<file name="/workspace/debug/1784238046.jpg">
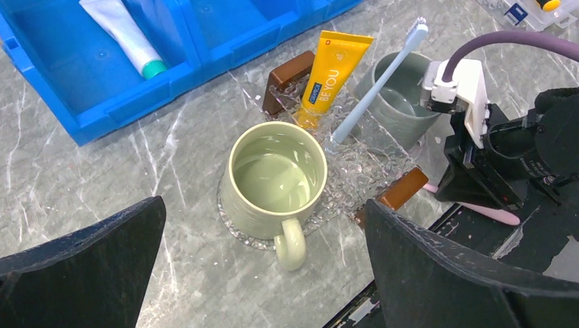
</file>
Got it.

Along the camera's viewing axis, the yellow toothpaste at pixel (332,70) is 0.324 m out.
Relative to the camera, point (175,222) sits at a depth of 0.367 m.
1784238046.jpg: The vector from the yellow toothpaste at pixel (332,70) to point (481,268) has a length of 0.270 m.
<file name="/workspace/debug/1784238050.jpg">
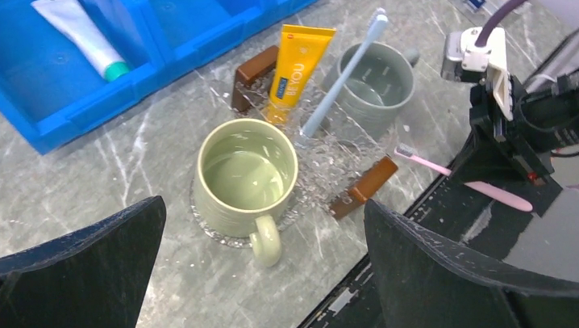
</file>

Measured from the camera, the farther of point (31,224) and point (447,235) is point (447,235).
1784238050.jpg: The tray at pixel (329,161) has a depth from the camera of 0.415 m.
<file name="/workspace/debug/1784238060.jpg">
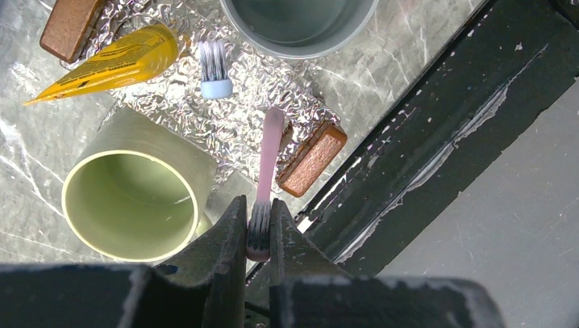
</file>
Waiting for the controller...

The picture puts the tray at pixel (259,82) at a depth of 0.229 m.
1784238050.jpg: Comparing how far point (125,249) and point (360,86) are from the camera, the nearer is point (125,249).
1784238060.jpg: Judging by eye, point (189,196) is 0.320 m from the camera.
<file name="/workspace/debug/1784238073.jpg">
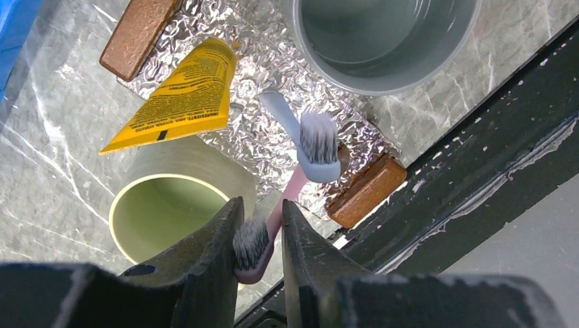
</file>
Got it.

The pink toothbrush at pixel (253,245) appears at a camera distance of 0.124 m.
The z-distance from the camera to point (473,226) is 0.346 m.
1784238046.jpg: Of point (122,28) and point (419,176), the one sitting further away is point (122,28).
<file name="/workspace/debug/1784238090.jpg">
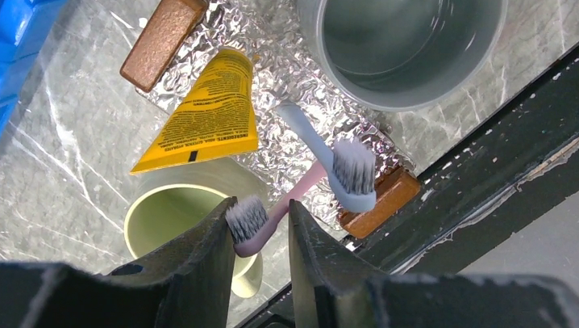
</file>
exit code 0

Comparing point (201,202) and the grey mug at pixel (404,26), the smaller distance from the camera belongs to the grey mug at pixel (404,26).
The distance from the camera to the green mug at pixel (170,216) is 0.288 m.
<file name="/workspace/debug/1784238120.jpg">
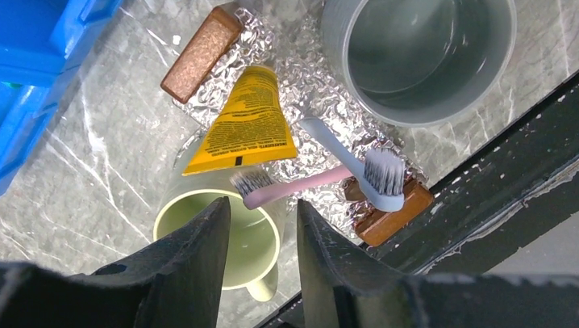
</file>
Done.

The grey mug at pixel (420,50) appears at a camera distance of 0.262 m.
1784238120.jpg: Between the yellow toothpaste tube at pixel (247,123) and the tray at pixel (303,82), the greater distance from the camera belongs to the tray.
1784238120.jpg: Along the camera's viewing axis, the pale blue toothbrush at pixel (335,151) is 0.170 m out.
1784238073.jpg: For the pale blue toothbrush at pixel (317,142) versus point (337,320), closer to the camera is point (337,320).
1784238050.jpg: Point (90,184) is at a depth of 0.362 m.
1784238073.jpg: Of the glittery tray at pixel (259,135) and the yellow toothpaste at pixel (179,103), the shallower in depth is the yellow toothpaste.
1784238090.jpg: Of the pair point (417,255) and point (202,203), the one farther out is point (417,255).
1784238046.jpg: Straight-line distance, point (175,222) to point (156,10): 0.227 m.
